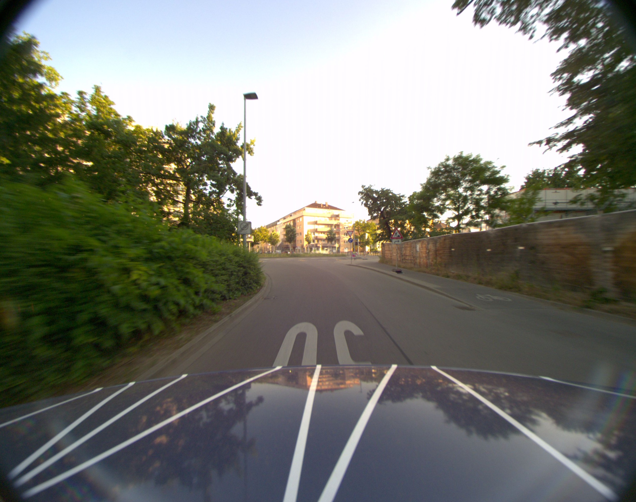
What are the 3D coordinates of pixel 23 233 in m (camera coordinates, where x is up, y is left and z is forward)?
(0.21, 3.10, 2.34)

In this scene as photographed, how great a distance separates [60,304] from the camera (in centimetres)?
240

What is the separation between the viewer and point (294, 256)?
41.2 metres

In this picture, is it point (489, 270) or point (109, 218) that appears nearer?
point (109, 218)

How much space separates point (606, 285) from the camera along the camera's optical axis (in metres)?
5.41

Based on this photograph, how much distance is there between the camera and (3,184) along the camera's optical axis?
417 cm

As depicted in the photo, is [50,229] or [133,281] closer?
[50,229]

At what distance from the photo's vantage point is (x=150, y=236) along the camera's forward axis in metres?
4.06

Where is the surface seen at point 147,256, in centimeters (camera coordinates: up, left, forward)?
(-5, 303, 393)

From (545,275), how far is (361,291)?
580 cm

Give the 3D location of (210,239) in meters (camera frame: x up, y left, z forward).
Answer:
(0.59, 4.53, 9.31)

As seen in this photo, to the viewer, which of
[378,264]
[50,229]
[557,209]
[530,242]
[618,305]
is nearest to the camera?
[50,229]

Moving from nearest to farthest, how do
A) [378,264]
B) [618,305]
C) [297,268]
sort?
[618,305], [297,268], [378,264]

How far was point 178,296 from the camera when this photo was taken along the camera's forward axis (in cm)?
375

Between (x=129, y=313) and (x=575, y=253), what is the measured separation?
10.0 meters

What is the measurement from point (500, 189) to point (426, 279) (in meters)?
6.99

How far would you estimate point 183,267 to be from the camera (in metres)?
4.48

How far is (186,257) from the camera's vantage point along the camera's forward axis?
3724mm

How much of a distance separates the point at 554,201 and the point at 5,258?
41045 millimetres

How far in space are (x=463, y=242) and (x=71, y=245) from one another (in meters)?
13.3

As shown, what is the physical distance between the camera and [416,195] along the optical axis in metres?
14.1

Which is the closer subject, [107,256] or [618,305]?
[107,256]

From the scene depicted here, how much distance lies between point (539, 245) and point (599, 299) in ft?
6.93
